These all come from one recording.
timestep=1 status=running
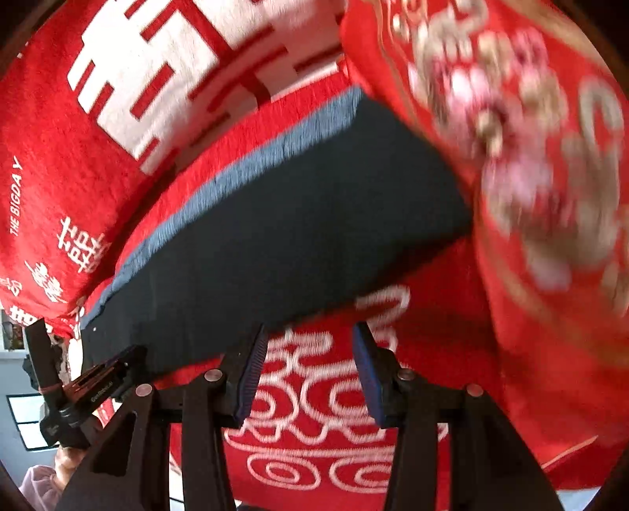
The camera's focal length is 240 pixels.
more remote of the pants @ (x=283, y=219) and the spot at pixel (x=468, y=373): the pants @ (x=283, y=219)
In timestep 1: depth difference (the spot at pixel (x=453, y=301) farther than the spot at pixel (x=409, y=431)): 70 millimeters
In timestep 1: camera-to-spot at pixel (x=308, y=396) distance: 152 millimeters
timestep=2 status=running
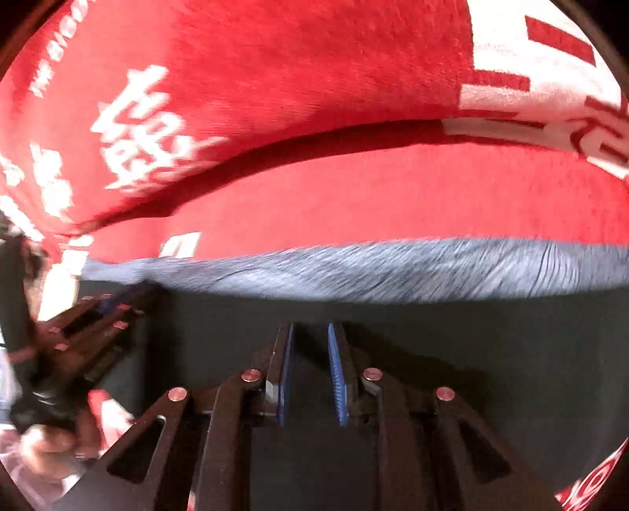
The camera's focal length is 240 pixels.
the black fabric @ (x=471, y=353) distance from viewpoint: 94 millimeters
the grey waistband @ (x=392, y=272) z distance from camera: 115 millimeters
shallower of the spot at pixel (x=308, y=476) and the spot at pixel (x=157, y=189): the spot at pixel (x=308, y=476)
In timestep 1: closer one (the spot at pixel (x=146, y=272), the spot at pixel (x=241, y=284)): the spot at pixel (x=241, y=284)
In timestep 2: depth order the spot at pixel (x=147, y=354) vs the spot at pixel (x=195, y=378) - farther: the spot at pixel (x=147, y=354)
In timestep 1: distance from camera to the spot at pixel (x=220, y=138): 260 millimeters
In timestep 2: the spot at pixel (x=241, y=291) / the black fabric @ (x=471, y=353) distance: 136 millimeters
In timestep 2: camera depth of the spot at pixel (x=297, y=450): 110 millimeters
